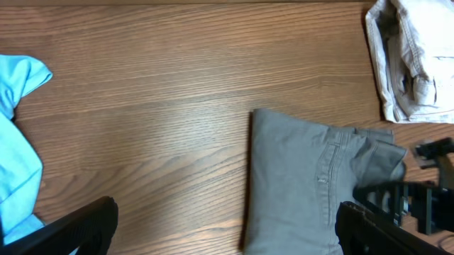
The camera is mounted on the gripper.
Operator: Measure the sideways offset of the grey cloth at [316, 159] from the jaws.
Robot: 0.156 metres right or so.
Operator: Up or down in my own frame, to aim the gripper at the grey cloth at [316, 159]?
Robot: It's down in the gripper's frame.
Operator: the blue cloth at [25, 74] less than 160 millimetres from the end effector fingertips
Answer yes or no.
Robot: no
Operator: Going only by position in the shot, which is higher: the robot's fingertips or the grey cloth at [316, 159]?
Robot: In the shot, the grey cloth at [316, 159] appears higher than the robot's fingertips.
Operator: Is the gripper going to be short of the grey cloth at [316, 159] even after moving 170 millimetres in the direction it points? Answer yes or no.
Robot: yes
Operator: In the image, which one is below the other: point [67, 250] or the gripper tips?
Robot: Point [67, 250] appears below the gripper tips in the image.
